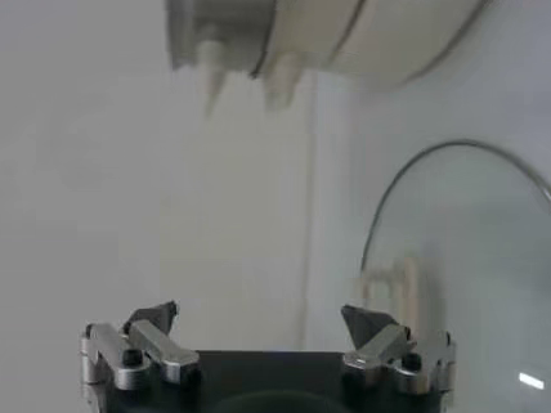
The nearer to the camera, of point (88, 306) and point (430, 153), is point (430, 153).
A straight line from point (53, 398) to point (430, 153) would be 26.3in long.
In this image, the depth of point (216, 210) is roughly 27.2in.
Along the camera's viewing axis, point (53, 398) is 25.7in out.
Measured from the camera, point (204, 194) is 27.1in away.
From the viewpoint of this photo, point (228, 318) is 27.3in away.
Measured point to point, point (204, 194) and point (88, 306) are 10.2in apart.
The camera is separated from point (101, 67) by 26.1in.
